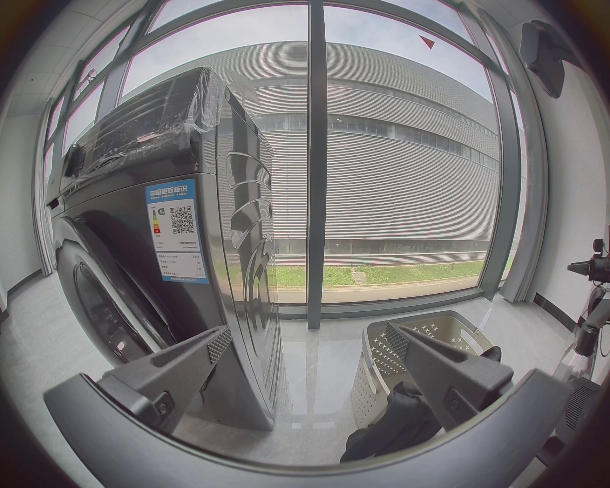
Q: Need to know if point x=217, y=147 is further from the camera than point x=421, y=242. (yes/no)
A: no
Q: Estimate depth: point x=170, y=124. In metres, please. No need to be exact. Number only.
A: 0.10
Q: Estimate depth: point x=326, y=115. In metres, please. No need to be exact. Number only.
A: 0.54
